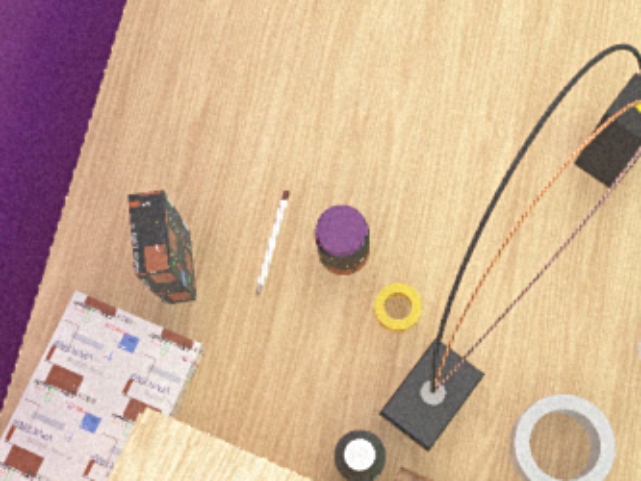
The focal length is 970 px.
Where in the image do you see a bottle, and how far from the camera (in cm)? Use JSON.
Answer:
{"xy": [360, 456], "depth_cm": 96.5}

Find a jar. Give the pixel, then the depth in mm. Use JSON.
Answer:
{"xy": [343, 239], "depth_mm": 1038}

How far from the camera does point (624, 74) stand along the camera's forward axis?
118.0 centimetres

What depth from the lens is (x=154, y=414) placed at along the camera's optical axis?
0.864 meters

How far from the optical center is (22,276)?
4.178ft

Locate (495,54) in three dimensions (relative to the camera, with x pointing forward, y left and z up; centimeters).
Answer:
(119.4, -21.7, 23.0)

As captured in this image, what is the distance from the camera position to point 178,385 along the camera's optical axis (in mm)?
1076

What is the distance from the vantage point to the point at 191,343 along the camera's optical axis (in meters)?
1.088

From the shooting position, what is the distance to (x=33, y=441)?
106.7cm

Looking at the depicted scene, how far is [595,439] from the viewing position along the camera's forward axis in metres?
1.039

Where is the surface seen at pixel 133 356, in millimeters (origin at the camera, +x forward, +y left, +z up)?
(1087, 209, -130)

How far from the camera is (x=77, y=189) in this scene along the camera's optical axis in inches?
46.20
